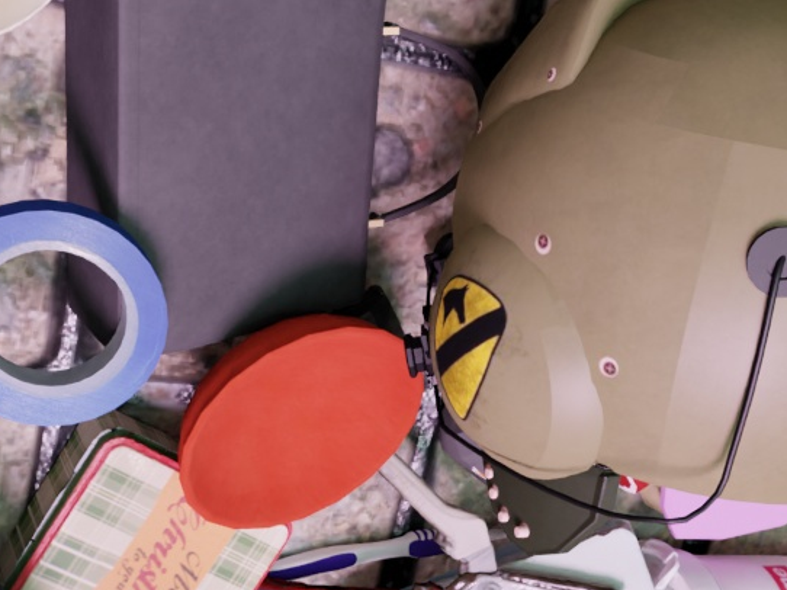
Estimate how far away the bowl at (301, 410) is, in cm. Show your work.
Edges: (181, 420), (416, 420)
True size ≈ 10.7 cm
Size in the image = 416 - 181 = 235 px
Focal length ≈ 1330 px
Distance from the camera = focal length * true size / size in the image = 1330 * 10.7 / 235 = 60.6 cm
